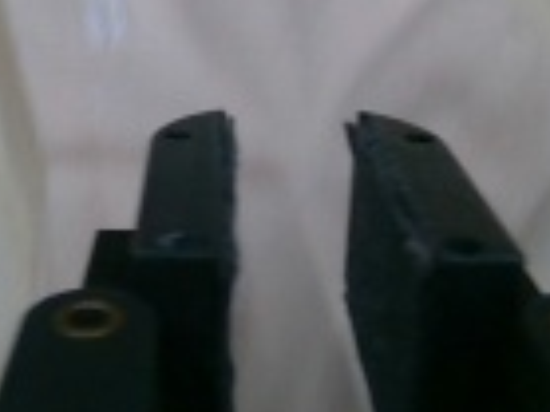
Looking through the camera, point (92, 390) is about 2.5 inches away.
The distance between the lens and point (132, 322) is 2.8 inches.
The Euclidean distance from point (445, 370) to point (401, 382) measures 0.2 inches.
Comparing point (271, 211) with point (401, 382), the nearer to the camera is point (401, 382).
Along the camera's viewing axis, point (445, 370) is 3.1 inches out.
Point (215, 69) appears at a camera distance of 6.1 inches.
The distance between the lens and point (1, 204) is 5.6 inches.
